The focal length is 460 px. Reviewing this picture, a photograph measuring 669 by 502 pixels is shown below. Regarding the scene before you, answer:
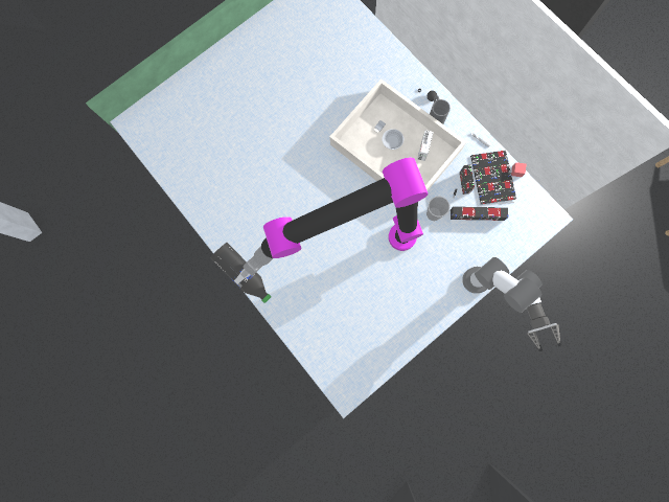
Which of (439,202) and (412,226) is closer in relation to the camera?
(412,226)

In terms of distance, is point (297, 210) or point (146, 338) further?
point (146, 338)

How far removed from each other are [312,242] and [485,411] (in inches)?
52.36

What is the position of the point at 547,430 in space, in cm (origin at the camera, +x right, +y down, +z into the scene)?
(105.5, 88.9, 225.7)

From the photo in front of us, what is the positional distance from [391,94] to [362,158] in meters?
0.29

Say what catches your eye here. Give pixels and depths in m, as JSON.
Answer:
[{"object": "bottle", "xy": [234, 269], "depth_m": 1.355}, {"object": "box", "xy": [479, 213], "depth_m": 1.636}, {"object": "mug", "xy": [440, 109], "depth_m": 1.725}]

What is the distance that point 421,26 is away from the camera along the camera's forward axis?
7.416 feet

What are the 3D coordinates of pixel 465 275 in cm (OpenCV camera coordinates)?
(46.3, 8.7, 160.8)

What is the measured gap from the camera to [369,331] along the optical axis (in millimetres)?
1617

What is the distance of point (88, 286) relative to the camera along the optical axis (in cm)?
246.9

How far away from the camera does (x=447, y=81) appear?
2.40 m

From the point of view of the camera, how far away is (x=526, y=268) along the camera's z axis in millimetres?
2407

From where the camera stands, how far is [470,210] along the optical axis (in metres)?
1.64

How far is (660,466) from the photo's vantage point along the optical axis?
220.9 cm

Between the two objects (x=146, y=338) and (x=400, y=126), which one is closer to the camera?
(x=400, y=126)

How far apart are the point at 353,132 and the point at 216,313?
124.6 centimetres

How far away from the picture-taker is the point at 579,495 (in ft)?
7.21

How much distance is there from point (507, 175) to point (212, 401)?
1769mm
